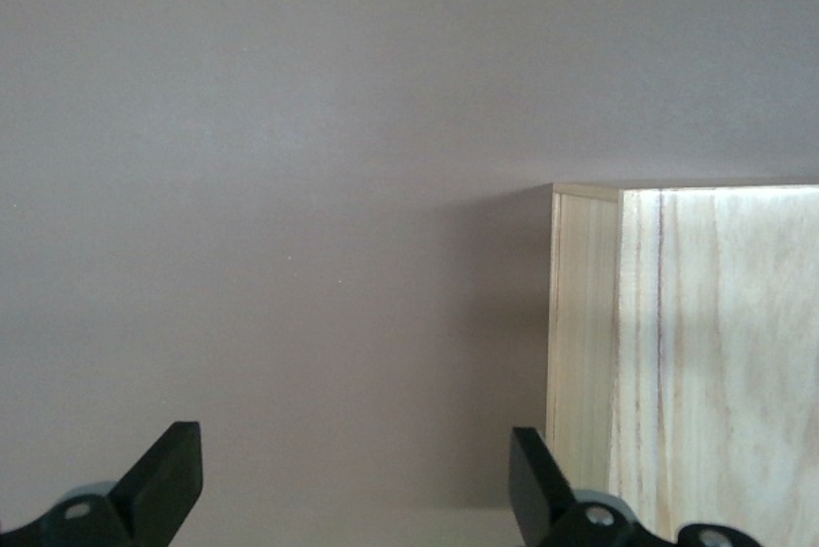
| finger-to-wooden box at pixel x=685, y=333 gap | 34.1 cm |
